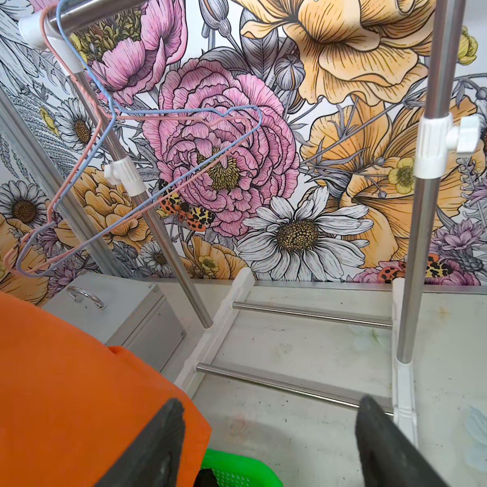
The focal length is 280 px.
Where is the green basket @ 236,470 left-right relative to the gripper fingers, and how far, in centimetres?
4.4 left
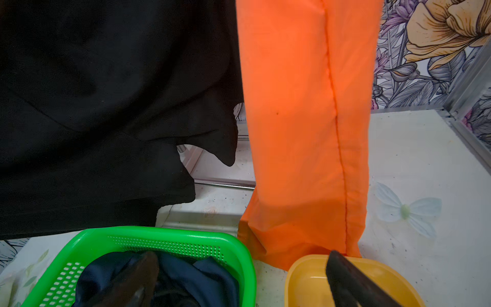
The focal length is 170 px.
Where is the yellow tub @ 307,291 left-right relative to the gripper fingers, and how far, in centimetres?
10.7 right
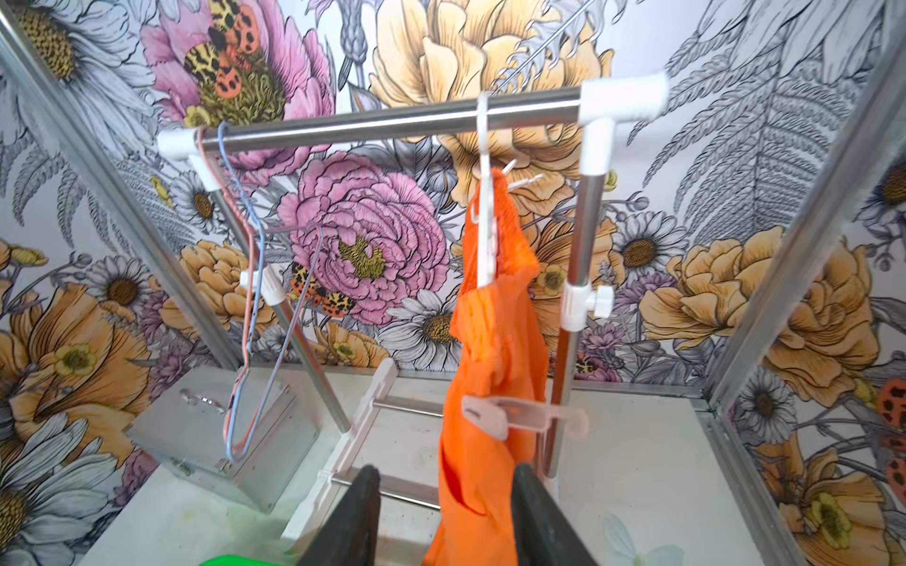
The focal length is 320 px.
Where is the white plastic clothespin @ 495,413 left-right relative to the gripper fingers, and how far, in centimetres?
2.5 right
